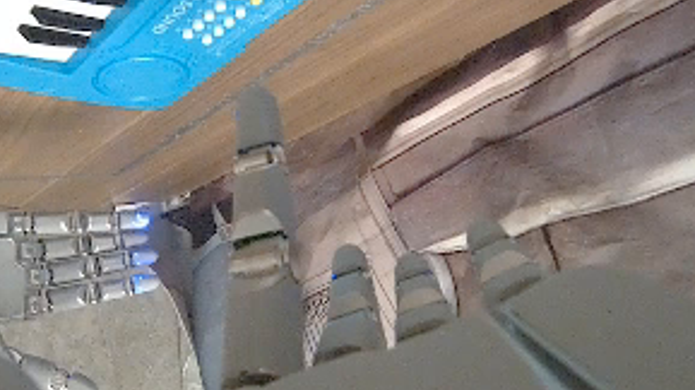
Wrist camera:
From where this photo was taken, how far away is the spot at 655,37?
24.5 in

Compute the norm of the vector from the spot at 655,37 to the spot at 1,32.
24.3 in

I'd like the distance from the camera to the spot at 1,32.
11.4 in

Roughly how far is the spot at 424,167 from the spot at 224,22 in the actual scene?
18.6 in

